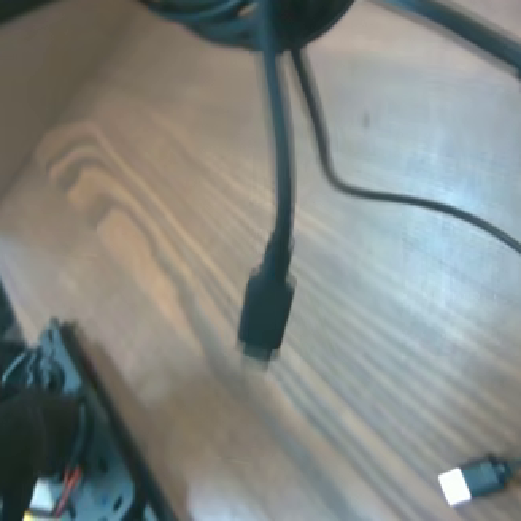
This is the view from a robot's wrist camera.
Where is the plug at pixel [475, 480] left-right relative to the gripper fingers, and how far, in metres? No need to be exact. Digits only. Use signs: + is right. 0.08
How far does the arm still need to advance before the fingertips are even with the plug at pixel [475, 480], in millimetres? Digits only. 93
